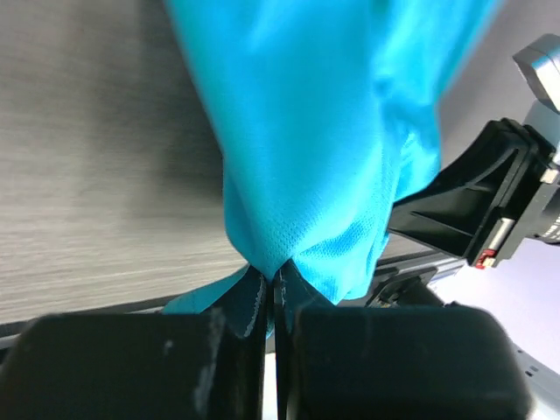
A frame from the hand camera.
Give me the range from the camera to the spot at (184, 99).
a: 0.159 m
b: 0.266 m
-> a
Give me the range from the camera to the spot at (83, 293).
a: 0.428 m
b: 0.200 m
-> b
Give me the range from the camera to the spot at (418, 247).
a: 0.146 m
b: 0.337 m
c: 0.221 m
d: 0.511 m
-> d
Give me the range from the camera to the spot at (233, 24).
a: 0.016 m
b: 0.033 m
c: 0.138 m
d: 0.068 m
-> c
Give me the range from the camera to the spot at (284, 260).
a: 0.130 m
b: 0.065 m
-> a
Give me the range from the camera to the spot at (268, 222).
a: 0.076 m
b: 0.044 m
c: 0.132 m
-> c
